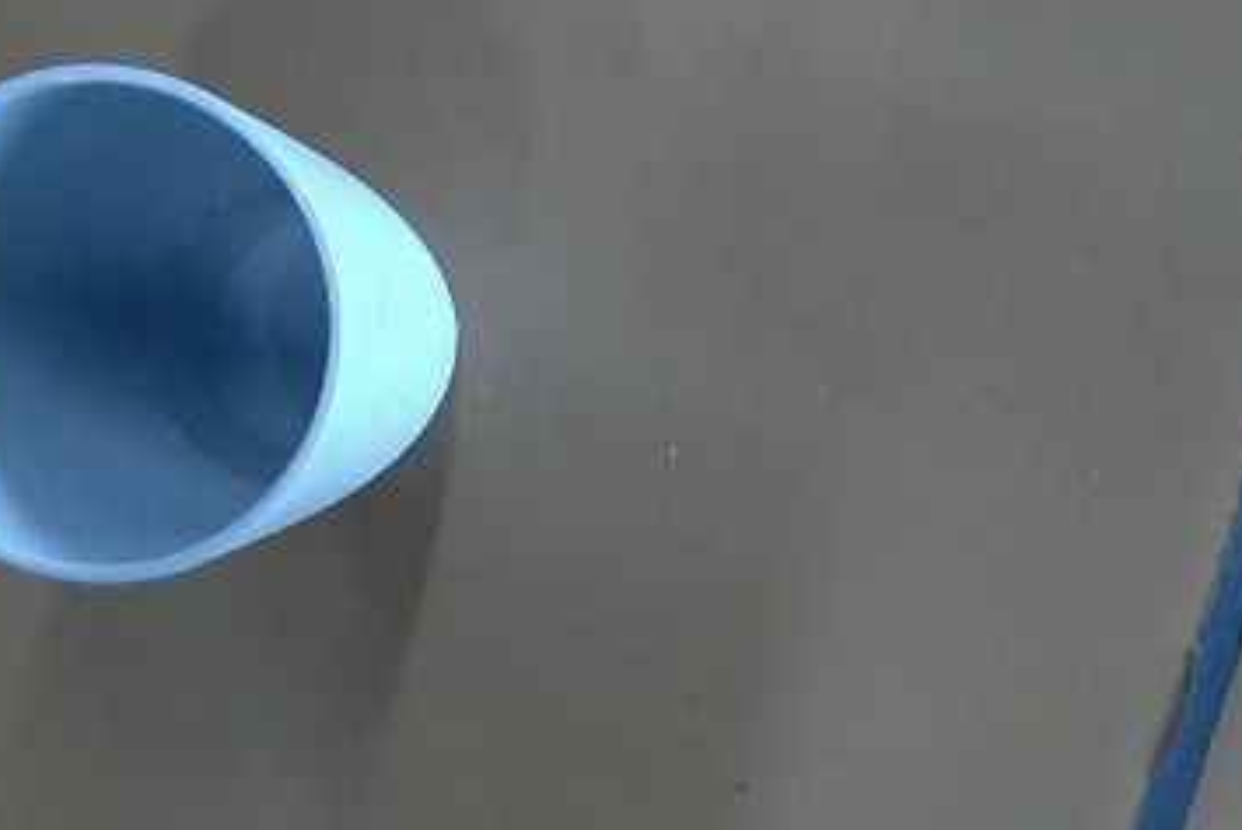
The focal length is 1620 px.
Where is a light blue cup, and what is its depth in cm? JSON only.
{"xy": [148, 327], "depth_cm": 32.6}
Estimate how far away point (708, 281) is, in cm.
34.5
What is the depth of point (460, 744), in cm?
35.3
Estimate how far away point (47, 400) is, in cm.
29.1
